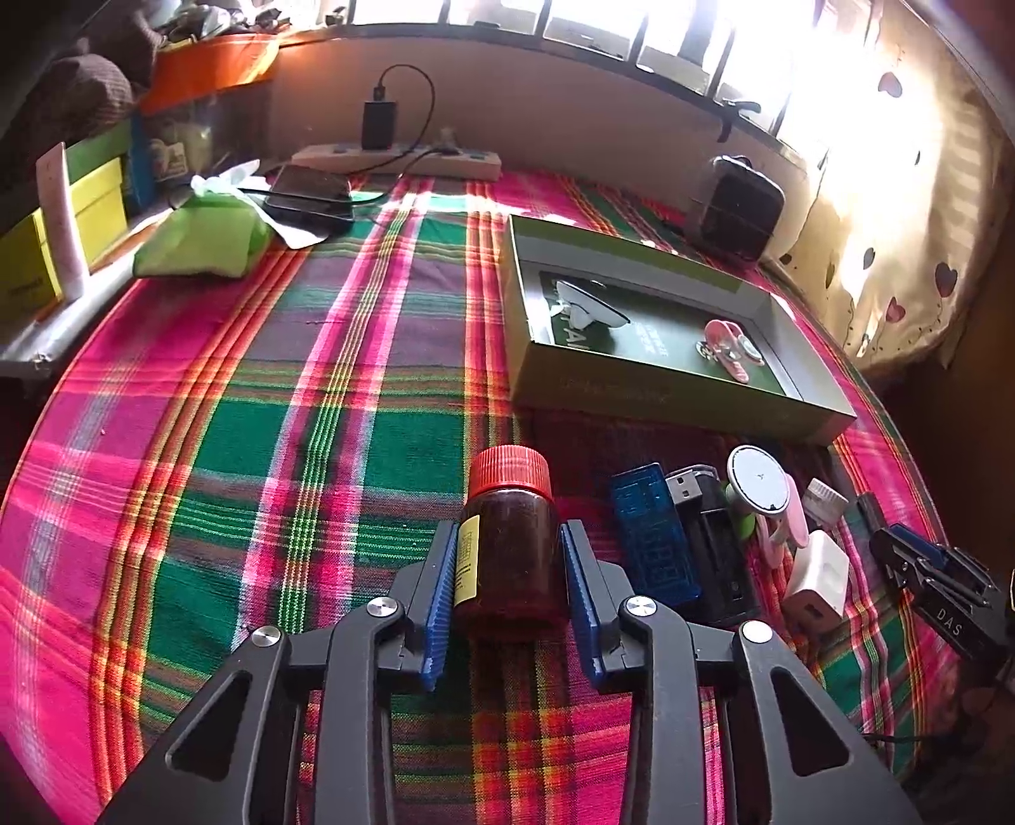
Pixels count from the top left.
For a 2 inches opening, is the dark brown bottle at column 509, row 571 narrow enough? yep
Estimate the distance between the camera and the power strip at column 343, row 158. 13.5 inches
Depth reading at the green box at column 646, row 368? 6.1 inches
What depth would a depth sensor at the camera report for the dark brown bottle at column 509, row 571? 3.8 inches
Please determine how far apart the power strip at column 343, row 158 and the dark brown bottle at column 509, row 571 are. 18.5 inches
